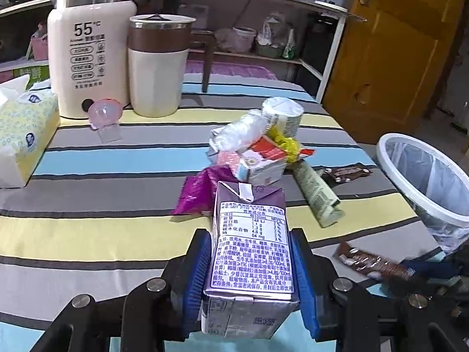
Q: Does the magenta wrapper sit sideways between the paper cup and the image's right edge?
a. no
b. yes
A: a
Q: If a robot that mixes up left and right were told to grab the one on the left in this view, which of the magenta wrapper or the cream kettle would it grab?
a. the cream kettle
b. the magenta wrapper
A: b
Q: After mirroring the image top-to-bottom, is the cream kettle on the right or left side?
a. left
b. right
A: a
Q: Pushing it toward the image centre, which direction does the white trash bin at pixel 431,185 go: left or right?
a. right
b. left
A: b
